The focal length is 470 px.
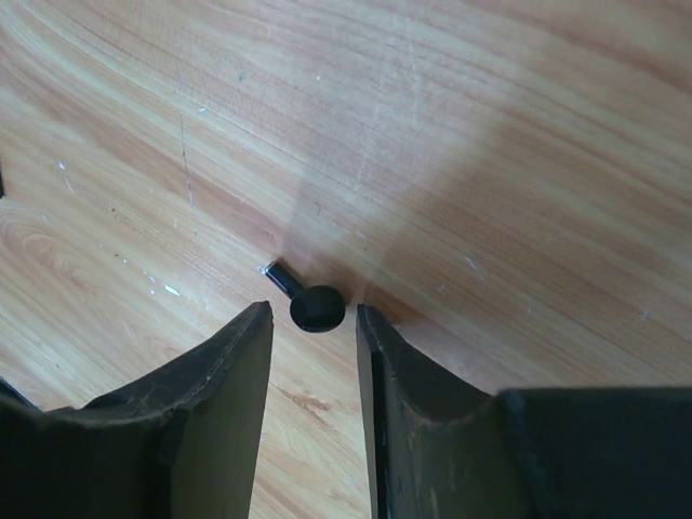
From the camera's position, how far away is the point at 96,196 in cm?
19.0

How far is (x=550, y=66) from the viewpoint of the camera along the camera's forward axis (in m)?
0.10

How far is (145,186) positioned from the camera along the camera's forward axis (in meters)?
0.17

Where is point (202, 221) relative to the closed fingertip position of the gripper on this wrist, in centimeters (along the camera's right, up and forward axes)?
(-4.2, 3.1, 1.8)

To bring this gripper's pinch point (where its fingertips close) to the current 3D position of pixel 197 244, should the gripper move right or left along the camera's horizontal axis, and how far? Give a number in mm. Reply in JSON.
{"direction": "left", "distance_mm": 46}

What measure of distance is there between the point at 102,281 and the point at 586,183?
20.6cm

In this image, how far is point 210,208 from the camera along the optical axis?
163 mm

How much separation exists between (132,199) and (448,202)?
0.13 metres

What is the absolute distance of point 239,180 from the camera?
0.15 m

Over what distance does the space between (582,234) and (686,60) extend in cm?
4.0

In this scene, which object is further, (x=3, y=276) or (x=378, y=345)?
(x=3, y=276)

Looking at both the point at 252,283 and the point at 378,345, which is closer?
the point at 378,345

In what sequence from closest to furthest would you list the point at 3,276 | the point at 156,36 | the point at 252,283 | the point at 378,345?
the point at 378,345 < the point at 156,36 < the point at 252,283 < the point at 3,276

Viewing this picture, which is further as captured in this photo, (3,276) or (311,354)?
(3,276)

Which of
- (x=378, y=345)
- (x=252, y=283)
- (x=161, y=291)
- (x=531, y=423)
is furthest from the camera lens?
(x=161, y=291)

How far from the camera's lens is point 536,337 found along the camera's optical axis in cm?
12.8

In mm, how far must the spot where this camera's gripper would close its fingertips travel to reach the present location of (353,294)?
14

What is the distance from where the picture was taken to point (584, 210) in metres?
0.11

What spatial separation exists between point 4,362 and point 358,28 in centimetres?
36.1

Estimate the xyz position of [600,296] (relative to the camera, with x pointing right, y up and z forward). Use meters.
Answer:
(0.062, -0.009, 0.115)

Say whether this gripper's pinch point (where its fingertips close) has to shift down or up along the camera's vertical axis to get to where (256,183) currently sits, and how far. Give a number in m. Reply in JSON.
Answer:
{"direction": "up", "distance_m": 0.042}

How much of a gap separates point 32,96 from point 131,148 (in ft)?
0.18

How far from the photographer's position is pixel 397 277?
5.50 inches

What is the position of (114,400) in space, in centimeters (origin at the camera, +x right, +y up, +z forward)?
(-3.7, -2.2, 7.2)

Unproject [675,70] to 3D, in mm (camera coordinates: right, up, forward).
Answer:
(63, 36, 89)

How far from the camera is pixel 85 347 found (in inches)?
10.13

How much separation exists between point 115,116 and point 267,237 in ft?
0.24
